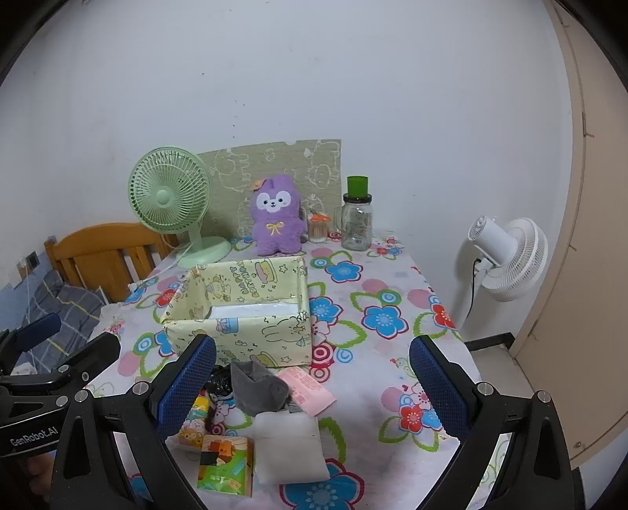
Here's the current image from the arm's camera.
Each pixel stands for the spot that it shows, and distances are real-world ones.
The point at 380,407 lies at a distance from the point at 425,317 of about 19.8 cm.
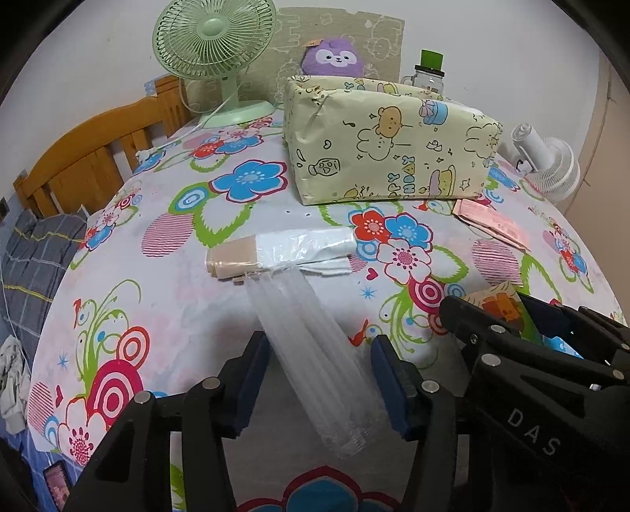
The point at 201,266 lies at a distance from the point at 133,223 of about 12.4 cm.
